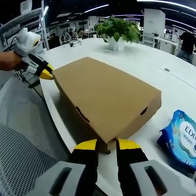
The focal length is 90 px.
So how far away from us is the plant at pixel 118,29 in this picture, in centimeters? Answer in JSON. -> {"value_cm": 53.9}
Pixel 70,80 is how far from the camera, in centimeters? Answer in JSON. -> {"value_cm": 23.4}
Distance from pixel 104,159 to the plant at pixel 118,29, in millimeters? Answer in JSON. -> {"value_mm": 752}
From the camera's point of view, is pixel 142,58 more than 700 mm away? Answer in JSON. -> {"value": false}
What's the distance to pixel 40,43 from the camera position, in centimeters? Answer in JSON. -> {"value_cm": 160.9}
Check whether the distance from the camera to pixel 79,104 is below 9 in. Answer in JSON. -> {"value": true}
